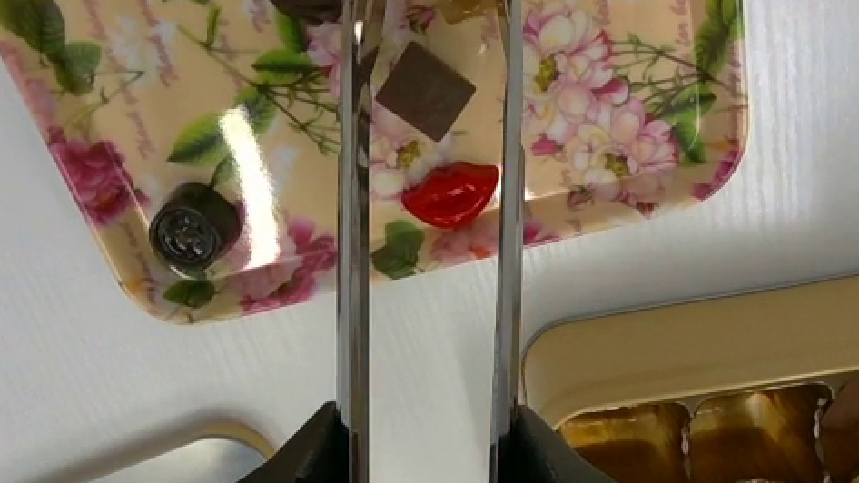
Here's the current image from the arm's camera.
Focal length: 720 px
Query: what depth is the object at (x=197, y=227) at
Answer in mm. Just the number.
Result: 235
Query: what is distance of the dark square at (x=427, y=89) to the camera
Answer in mm. Just the number.
Result: 208
Query: Can you estimate how far the object at (x=197, y=227) is from the dark square at (x=427, y=89) (mm)? Just the number.
Result: 89
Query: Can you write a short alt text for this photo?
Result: A robot gripper reaches over a floral tray holding a few small chocolate-like pieces on a white surface.
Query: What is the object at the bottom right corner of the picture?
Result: It is a gold-coloured box or tray with moulded compartments inside.
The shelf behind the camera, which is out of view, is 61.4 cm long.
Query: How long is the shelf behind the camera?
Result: 61.4 cm
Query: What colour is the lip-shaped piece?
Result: The lip-shaped piece is red.
Query: How wide is the dark square at (x=427, y=89) where the fingers would close on it (mm)? Just the number.
Result: 23
